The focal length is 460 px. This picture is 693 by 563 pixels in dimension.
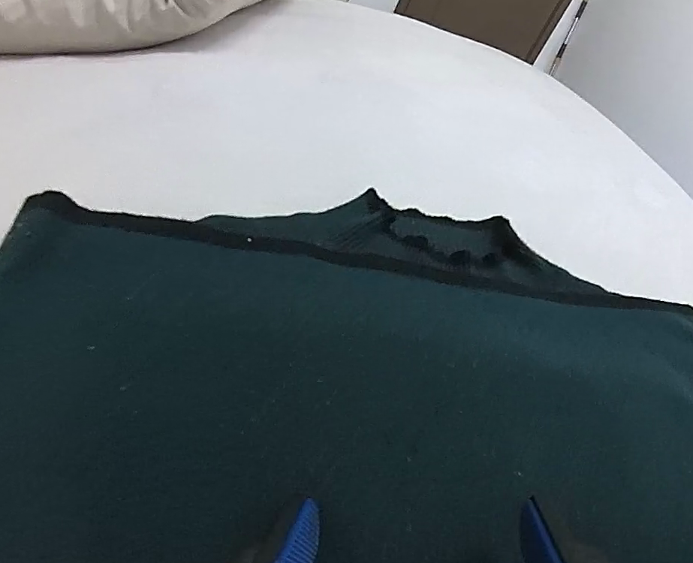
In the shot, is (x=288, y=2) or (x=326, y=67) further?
(x=288, y=2)

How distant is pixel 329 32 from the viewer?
2.364ft

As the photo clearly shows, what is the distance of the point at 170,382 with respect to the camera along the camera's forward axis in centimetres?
15.1

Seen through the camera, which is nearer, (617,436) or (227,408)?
(227,408)

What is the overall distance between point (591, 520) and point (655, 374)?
0.123 meters

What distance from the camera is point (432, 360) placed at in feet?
0.616

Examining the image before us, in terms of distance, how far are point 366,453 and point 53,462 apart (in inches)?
4.26

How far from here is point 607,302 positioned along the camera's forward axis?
279 mm

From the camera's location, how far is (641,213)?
0.506 meters

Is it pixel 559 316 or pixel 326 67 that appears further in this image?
pixel 326 67

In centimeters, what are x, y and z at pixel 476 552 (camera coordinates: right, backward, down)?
(4.2, -12.7, 8.9)

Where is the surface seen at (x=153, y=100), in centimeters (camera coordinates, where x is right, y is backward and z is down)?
(-16.8, -35.1, -16.2)

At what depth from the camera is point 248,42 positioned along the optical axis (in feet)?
1.812

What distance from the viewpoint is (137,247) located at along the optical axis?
0.644ft

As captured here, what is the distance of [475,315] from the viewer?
22.4 cm

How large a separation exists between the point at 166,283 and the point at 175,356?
4.0 centimetres

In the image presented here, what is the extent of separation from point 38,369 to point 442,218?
0.249 m

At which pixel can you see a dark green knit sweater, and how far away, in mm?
(297, 405), 157 mm
